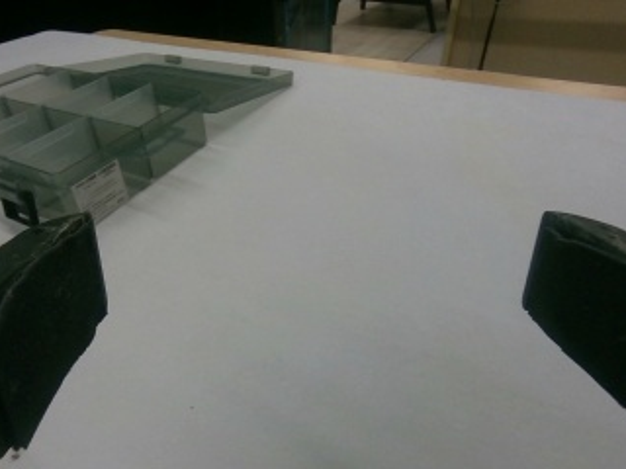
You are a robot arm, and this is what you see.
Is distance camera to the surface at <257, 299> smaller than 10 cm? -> no
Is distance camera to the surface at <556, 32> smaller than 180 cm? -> yes
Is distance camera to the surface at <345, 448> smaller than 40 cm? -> yes
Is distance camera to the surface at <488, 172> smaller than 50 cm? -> yes
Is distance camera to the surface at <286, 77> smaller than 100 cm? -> yes
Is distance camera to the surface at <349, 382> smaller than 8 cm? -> no
